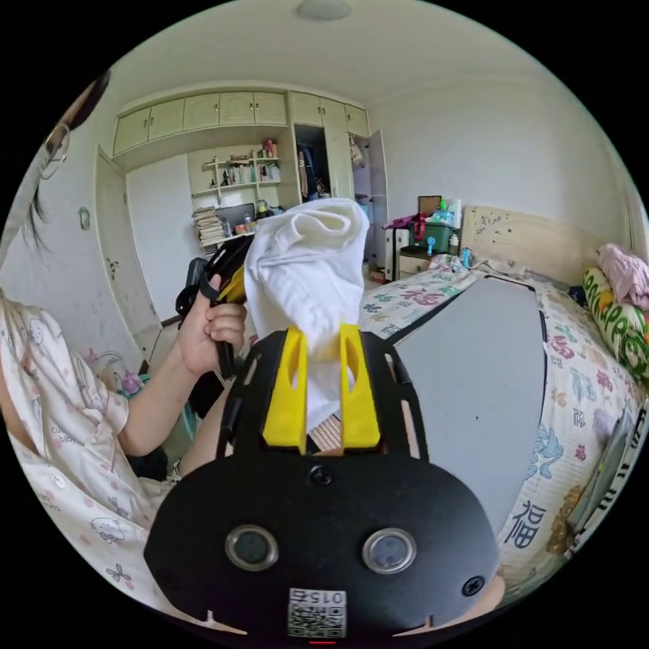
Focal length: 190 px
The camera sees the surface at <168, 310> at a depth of 327.1 cm.
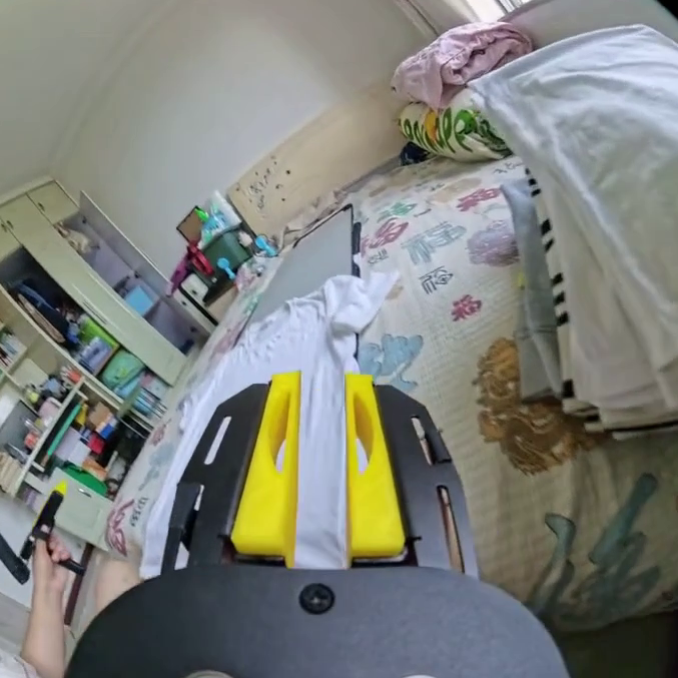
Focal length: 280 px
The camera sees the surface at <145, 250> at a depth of 363.4 cm.
